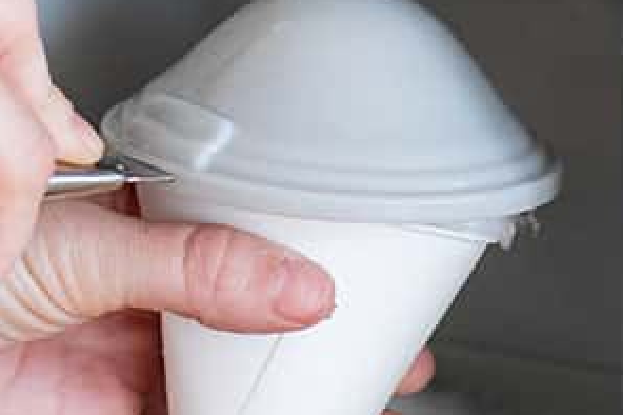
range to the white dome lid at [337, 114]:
106.8 centimetres
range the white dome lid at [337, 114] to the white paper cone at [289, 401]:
6.5 centimetres
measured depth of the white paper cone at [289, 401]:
107.4 centimetres
